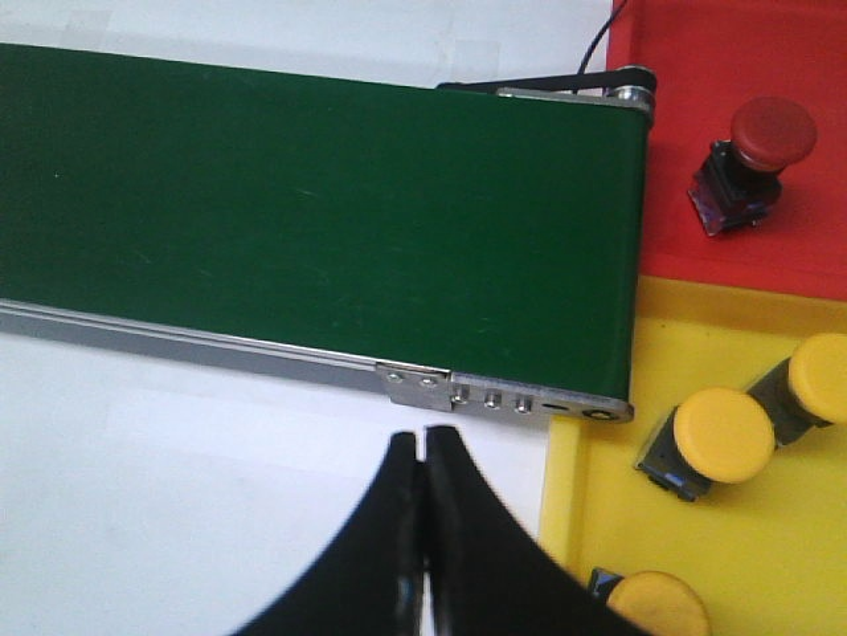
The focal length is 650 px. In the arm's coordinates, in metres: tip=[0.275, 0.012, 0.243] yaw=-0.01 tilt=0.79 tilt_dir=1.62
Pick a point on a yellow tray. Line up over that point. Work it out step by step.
Yellow tray: at (760, 543)
Spot straight below the gripper: (461, 562)
Gap right in the picture ≈ 0.142 m
Gap up in the picture ≈ 0.006 m
Picture right, in the arm's axes = (cos(yaw), sin(yaw)) = (cos(-0.01), sin(-0.01)) = (1.000, -0.010)
Picture up, in the arm's axes = (-sin(yaw), cos(yaw)) = (0.010, 1.000)
Move = gap right × picture right + gap up × picture up = 0.142 × (1.000, -0.010) + 0.006 × (0.010, 1.000) = (0.142, 0.005) m
Goal = tip + move = (0.275, 0.012) + (0.142, 0.005) = (0.417, 0.017) m
Length of the move = √(0.142² + 0.005²) = 0.142 m
Already lined up (within 0.02 m)? 0.142 ≥ 0.02, so no
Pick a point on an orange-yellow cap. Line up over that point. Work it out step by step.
Orange-yellow cap: at (651, 599)
Spot straight below the gripper: (461, 562)
Gap right in the picture ≈ 0.070 m
Gap up in the picture ≈ -0.018 m
Picture right, in the arm's axes = (cos(yaw), sin(yaw)) = (cos(-0.01), sin(-0.01)) = (1.000, -0.010)
Picture up, in the arm's axes = (-sin(yaw), cos(yaw)) = (0.010, 1.000)
Move = gap right × picture right + gap up × picture up = 0.070 × (1.000, -0.010) + (-0.018) × (0.010, 1.000) = (0.070, -0.019) m
Goal = tip + move = (0.275, 0.012) + (0.070, -0.019) = (0.345, -0.007) m
Length of the move = √(0.070² + (-0.019)²) = 0.073 m
Already lined up (within 0.02 m)? 0.073 ≥ 0.02, so no
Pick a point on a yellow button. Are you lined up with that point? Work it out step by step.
Yellow button: at (721, 427)
Spot straight below the gripper: (461, 562)
Gap right in the picture ≈ 0.108 m
Gap up in the picture ≈ 0.044 m
Picture right, in the arm's axes = (cos(yaw), sin(yaw)) = (cos(-0.01), sin(-0.01)) = (1.000, -0.010)
Picture up, in the arm's axes = (-sin(yaw), cos(yaw)) = (0.010, 1.000)
Move = gap right × picture right + gap up × picture up = 0.108 × (1.000, -0.010) + 0.044 × (0.010, 1.000) = (0.108, 0.043) m
Goal = tip + move = (0.275, 0.012) + (0.108, 0.043) = (0.383, 0.055) m
Length of the move = √(0.108² + 0.043²) = 0.116 m
Lined up (within 0.02 m)? 0.116 ≥ 0.02, so no
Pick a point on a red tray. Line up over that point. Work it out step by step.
Red tray: at (719, 53)
Spot straight below the gripper: (461, 562)
Gap right in the picture ≈ 0.175 m
Gap up in the picture ≈ 0.297 m
Picture right, in the arm's axes = (cos(yaw), sin(yaw)) = (cos(-0.01), sin(-0.01)) = (1.000, -0.010)
Picture up, in the arm's axes = (-sin(yaw), cos(yaw)) = (0.010, 1.000)
Move = gap right × picture right + gap up × picture up = 0.175 × (1.000, -0.010) + 0.297 × (0.010, 1.000) = (0.178, 0.295) m
Goal = tip + move = (0.275, 0.012) + (0.178, 0.295) = (0.453, 0.307) m
Length of the move = √(0.178² + 0.295²) = 0.345 m
Already lined up (within 0.02 m)? 0.345 ≥ 0.02, so no
